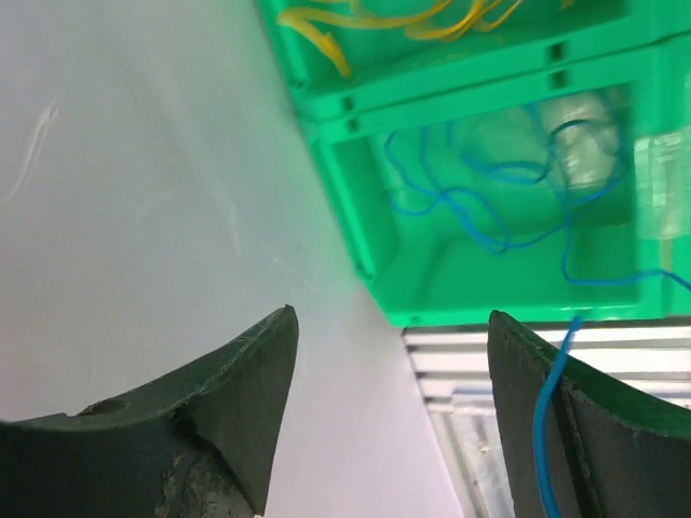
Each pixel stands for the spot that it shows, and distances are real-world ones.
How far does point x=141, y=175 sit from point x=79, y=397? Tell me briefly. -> Looks like 8.2cm.
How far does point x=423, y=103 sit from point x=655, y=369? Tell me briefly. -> Looks like 25.7cm.
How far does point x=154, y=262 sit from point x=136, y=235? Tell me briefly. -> Looks like 1.2cm.
